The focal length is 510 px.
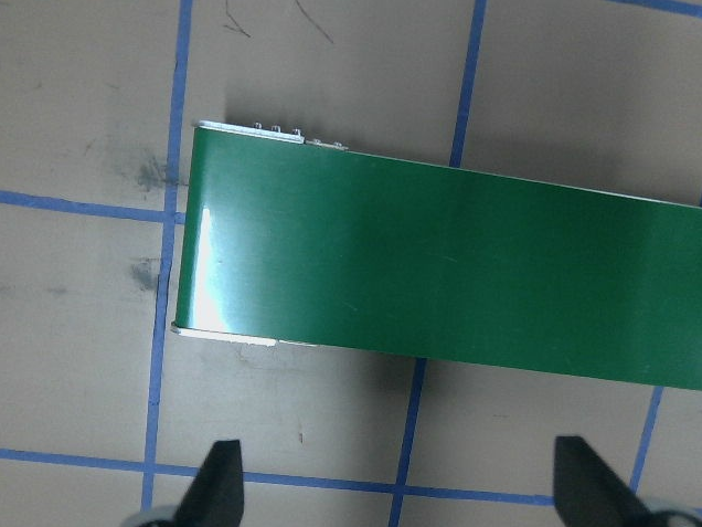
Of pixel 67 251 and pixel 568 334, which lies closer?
pixel 568 334

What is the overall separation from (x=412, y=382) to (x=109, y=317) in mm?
282

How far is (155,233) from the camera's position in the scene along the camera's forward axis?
44.8cm

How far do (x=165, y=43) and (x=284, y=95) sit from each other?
10.5 centimetres

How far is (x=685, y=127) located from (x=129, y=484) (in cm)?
61.4

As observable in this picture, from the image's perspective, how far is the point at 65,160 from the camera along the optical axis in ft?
1.42

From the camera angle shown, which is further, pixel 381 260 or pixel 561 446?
pixel 381 260

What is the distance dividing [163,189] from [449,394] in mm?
322

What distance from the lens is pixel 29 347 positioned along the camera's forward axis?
458mm

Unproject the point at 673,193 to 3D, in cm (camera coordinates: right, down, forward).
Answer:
(30.0, -6.5, 46.9)

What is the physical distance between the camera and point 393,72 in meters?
0.44

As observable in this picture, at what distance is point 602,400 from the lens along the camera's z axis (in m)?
0.50

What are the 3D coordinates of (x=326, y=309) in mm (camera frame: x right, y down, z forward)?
(-19, 36, 396)

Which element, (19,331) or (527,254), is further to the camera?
(19,331)

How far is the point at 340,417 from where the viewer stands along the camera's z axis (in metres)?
0.49

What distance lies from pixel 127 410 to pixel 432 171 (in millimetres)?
348

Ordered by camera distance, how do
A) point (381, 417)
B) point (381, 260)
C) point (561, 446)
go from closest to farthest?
point (561, 446), point (381, 260), point (381, 417)

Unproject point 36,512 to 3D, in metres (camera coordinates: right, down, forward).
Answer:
(-0.298, 0.236, 0.485)

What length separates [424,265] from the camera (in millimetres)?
395

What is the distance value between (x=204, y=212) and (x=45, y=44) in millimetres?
204

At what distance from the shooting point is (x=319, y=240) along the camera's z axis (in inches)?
15.26

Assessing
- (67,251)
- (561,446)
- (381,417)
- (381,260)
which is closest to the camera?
(561,446)

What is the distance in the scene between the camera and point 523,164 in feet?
1.50
